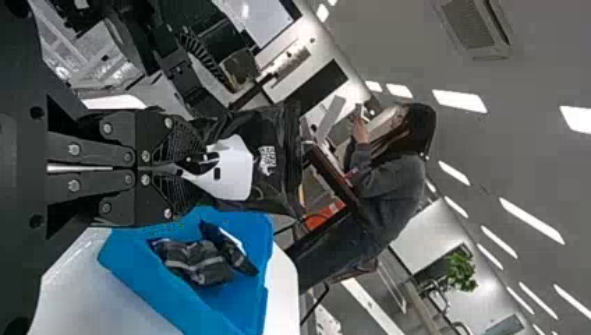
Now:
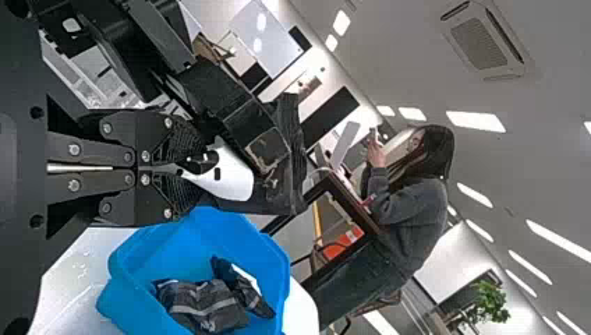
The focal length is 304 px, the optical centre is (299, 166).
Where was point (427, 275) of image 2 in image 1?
[404, 247]
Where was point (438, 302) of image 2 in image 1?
[413, 272]
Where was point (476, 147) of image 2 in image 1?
[458, 126]
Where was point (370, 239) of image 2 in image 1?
[350, 211]
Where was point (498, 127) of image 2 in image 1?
[480, 108]
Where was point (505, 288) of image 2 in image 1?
[475, 261]
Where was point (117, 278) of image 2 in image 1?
[117, 235]
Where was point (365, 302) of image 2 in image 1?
[343, 269]
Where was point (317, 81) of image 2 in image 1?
[306, 53]
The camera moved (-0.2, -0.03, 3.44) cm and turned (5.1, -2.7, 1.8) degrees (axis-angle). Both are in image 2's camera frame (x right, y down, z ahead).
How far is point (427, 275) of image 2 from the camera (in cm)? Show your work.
Same point in image 1: (404, 247)
Lens distortion: small
Without the rotation = (404, 247) rotated by (-5.1, 2.7, -1.8) degrees = (427, 275)
Parallax in x = 427 - 427 = 0 px, too small to triangulate
Estimated depth ≈ 643.6 cm
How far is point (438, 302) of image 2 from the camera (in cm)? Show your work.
Same point in image 1: (413, 272)
Lens distortion: small
Without the rotation = (413, 272) rotated by (-5.1, 2.7, -1.8) degrees = (438, 302)
Parallax in x = 438 - 438 = 0 px, too small to triangulate
Estimated depth ≈ 638.4 cm
